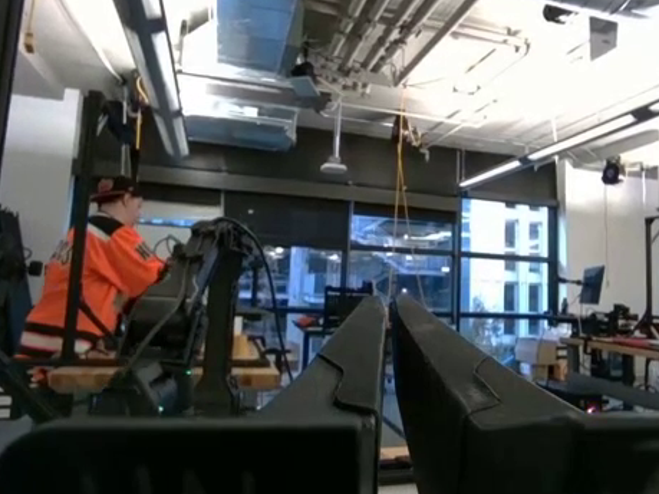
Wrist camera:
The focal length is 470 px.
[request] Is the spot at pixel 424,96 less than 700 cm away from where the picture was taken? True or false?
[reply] true
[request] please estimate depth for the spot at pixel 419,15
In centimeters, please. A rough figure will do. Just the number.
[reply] 294
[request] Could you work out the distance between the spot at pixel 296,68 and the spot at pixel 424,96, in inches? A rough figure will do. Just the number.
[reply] 52
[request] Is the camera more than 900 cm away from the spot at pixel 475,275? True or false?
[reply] false
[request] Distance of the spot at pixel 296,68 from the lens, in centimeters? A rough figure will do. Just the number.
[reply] 344
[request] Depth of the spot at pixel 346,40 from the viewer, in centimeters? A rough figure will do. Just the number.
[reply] 337
